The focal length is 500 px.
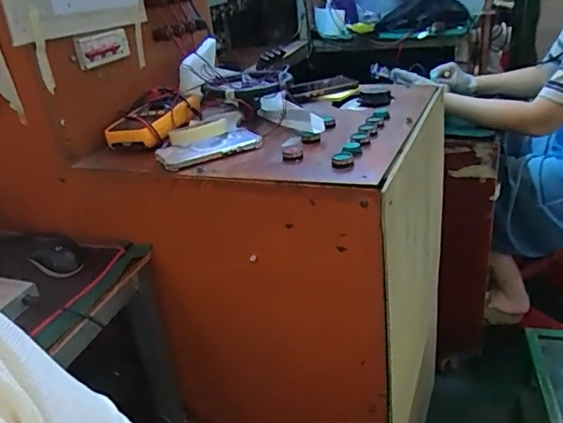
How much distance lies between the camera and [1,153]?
80.3 centimetres

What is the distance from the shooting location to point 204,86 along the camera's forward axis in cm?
85.3

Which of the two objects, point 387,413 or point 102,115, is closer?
point 387,413

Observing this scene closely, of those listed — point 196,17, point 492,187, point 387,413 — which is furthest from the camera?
point 492,187

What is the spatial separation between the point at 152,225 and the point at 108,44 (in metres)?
0.307

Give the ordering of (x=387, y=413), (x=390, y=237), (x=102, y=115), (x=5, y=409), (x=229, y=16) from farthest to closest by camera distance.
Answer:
(x=229, y=16) → (x=102, y=115) → (x=387, y=413) → (x=390, y=237) → (x=5, y=409)

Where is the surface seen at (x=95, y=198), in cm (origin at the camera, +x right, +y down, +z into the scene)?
(-29.7, -2.1, 79.1)

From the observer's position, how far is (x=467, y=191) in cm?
114.6

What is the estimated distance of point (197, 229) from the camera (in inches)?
28.88

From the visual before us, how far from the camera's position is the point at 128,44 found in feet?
2.780

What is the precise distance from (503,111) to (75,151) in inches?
35.59

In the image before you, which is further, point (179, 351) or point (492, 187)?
point (492, 187)

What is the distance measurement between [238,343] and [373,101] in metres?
0.484

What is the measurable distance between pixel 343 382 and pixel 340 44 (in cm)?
113.5

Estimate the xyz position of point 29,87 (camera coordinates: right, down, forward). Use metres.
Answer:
(-0.372, -0.182, 0.733)

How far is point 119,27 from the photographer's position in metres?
0.829

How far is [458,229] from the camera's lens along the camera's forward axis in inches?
49.23

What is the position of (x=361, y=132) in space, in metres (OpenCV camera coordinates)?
(0.119, -0.118, 0.740)

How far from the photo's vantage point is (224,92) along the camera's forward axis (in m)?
0.809

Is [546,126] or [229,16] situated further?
[229,16]

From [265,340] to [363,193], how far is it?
313 mm

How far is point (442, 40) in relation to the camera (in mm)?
1485

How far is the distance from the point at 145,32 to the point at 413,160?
546 millimetres
